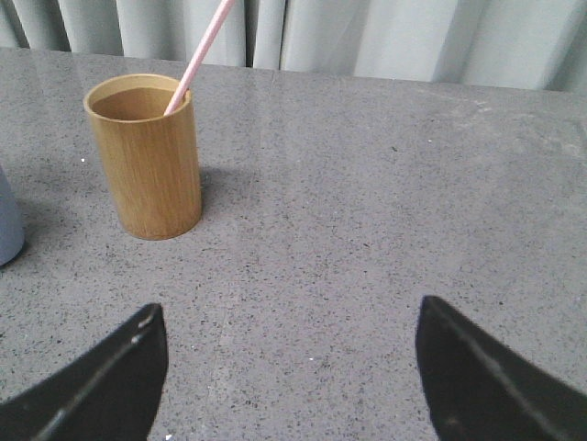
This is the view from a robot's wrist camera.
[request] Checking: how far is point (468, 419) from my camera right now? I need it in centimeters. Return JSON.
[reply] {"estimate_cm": 8.7}
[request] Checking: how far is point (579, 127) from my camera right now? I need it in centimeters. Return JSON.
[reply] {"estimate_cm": 61.8}
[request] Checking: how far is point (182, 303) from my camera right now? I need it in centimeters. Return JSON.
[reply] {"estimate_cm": 37.1}
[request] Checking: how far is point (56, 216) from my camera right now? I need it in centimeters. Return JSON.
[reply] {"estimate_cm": 43.7}
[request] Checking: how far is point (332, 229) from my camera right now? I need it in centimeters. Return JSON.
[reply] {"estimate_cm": 44.6}
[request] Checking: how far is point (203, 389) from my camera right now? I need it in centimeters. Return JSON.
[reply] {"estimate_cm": 32.0}
